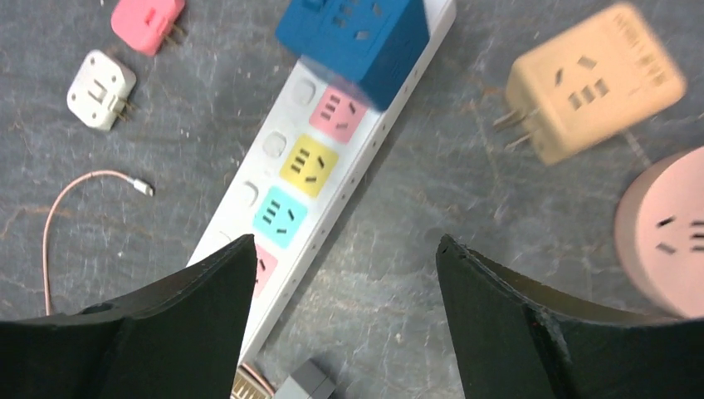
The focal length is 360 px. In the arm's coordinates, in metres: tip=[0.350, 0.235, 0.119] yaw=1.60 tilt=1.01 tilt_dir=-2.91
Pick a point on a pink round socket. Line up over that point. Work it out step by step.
Pink round socket: at (658, 228)
Spot straight below the gripper: (395, 237)
Offset right in the image ≈ 0.143 m
Offset up in the image ≈ 0.005 m
Image right, in the arm's axes = (cos(yaw), sin(yaw)) = (cos(1.60), sin(1.60)) = (-0.029, 1.000)
Image up, in the arm's axes = (-sin(yaw), cos(yaw)) = (-1.000, -0.029)
Move = offset right × image right + offset up × image up = 0.143 × (-0.029, 1.000) + 0.005 × (-1.000, -0.029) = (-0.009, 0.143) m
Goal = tip + move = (0.350, 0.235) + (-0.009, 0.143) = (0.341, 0.378) m
Distance to move = √((-0.009)² + 0.143²) = 0.143 m
Already lined up (within 0.02 m)? 0.143 ≥ 0.02, so no
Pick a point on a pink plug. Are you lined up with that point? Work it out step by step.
Pink plug: at (143, 18)
Spot straight below the gripper: (395, 237)
Offset right in the image ≈ -0.224 m
Offset up in the image ≈ 0.195 m
Image right, in the arm's axes = (cos(yaw), sin(yaw)) = (cos(1.60), sin(1.60)) = (-0.029, 1.000)
Image up, in the arm's axes = (-sin(yaw), cos(yaw)) = (-1.000, -0.029)
Move = offset right × image right + offset up × image up = -0.224 × (-0.029, 1.000) + 0.195 × (-1.000, -0.029) = (-0.189, -0.230) m
Goal = tip + move = (0.350, 0.235) + (-0.189, -0.230) = (0.161, 0.005) m
Distance to move = √((-0.189)² + (-0.230)²) = 0.298 m
Lined up (within 0.02 m)? 0.298 ≥ 0.02, so no
